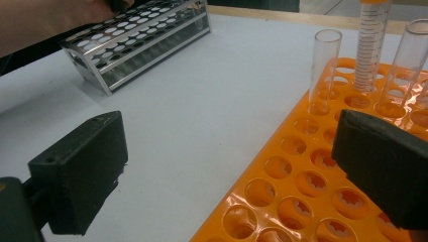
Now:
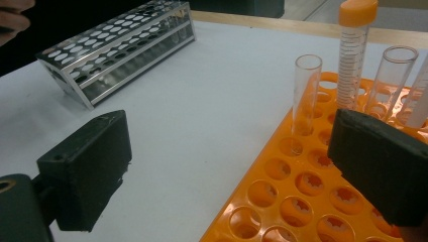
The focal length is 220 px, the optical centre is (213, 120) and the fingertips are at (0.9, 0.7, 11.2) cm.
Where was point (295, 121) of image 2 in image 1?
[311, 102]
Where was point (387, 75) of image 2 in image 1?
[406, 54]
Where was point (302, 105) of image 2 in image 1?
[319, 87]
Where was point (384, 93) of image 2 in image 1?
[402, 77]
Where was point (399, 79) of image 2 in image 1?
[420, 54]
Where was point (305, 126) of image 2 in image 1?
[321, 107]
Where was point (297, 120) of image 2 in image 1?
[313, 101]
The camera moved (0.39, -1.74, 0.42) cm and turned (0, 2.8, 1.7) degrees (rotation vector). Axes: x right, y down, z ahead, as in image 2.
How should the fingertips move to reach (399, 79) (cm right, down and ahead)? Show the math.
Same point in image 1: (420, 54)
Lens distortion: small
Corrected for the turn = (420, 54) rotated by (0, -2.8, -1.7) degrees = (399, 51)
Shift in y = 51 - 79 = -28 px
Pixels from centre = 51 - 120 = -69 px
Depth = (focal length * move down - pixels from centre * move ahead) / shift = (220 * (-1.74) - (-69) * 0.42) / (-28) = (-382.8 - (-28.98)) / (-28) = -353.82 / (-28) = 12.6 cm
Right of the camera = (x - centre x) * depth / focal length = (399 - 213) * 12.6 / 220 = 10.7 cm
Down from the camera = (y - centre y) * depth / focal length = (79 - 120) * 12.6 / 220 = -2.3 cm
Offset = (right, down, depth) - fingertips = (10.7, -2.3, 12.6) - (0.9, 0.7, 11.2) = (9.8, -3.0, 1.4) cm
Would closing now pinch that exact spot? no
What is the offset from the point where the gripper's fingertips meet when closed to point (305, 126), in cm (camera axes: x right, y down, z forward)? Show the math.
Same point in image 1: (321, 107)
Lens distortion: small
Corrected for the turn = (321, 107) rotated by (0, -2.8, -1.7) degrees = (308, 104)
Shift in y = 104 - 126 = -22 px
Pixels from centre = 104 - 120 = -16 px
Depth = (focal length * move down - pixels from centre * move ahead) / shift = (220 * (-1.74) - (-16) * 0.42) / (-22) = (-382.8 - (-6.72)) / (-22) = -376.08 / (-22) = 17.1 cm
Right of the camera = (x - centre x) * depth / focal length = (305 - 213) * 17.1 / 220 = 7.2 cm
Down from the camera = (y - centre y) * depth / focal length = (126 - 120) * 17.1 / 220 = 0.5 cm
Offset = (right, down, depth) - fingertips = (7.2, 0.5, 17.1) - (0.9, 0.7, 11.2) = (6.3, -0.2, 5.9) cm
Would closing now pinch that exact spot? no
